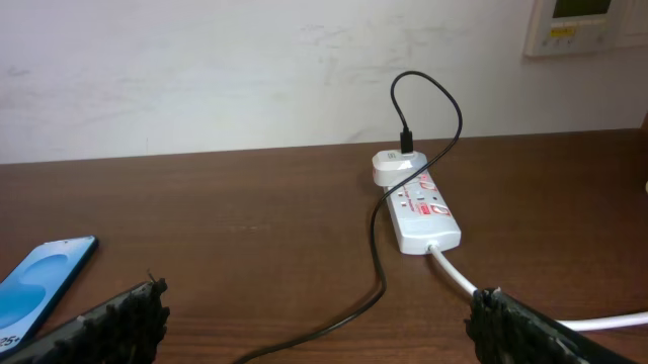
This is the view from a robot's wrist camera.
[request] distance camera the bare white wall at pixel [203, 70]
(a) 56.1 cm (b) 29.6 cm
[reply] a
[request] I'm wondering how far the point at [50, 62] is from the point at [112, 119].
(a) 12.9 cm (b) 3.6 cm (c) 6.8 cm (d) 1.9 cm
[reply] a
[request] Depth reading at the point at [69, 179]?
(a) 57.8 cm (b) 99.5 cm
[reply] a
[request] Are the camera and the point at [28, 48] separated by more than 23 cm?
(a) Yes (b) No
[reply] a
